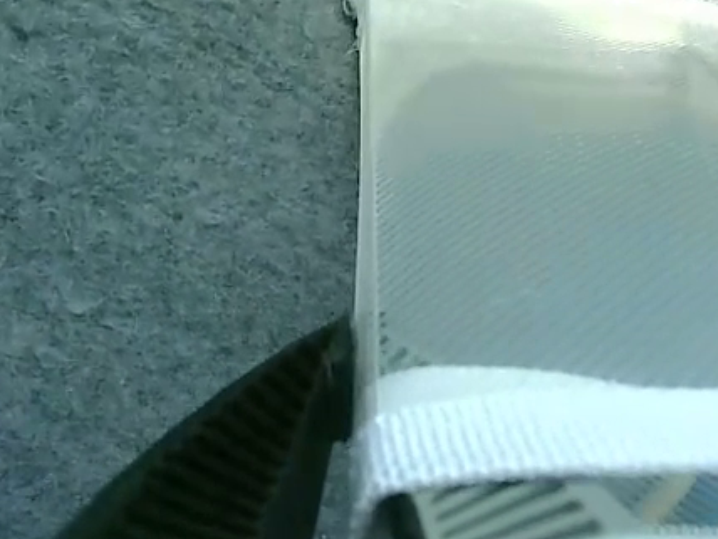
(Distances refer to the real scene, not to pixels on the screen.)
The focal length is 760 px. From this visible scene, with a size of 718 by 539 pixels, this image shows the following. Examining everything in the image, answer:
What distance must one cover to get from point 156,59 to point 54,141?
4.6cm

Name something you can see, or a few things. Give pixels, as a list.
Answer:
- pouch (609, 234)

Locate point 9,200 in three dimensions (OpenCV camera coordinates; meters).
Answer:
(-0.121, -0.024, 0.265)

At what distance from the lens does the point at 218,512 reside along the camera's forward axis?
0.301ft

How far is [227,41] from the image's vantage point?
26.8 centimetres

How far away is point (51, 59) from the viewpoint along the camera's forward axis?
10.33 inches

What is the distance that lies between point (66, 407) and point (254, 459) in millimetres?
197

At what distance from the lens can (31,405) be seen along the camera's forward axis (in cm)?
27.3

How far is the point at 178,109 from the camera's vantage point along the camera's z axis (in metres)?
0.269

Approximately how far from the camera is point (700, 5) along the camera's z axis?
0.284 metres

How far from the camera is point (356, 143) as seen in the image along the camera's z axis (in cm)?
27.7

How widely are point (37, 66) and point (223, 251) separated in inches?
3.54

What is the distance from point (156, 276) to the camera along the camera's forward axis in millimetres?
273

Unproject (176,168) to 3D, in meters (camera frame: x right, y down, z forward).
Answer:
(-0.065, -0.036, 0.270)

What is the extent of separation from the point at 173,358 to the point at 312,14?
5.29 inches
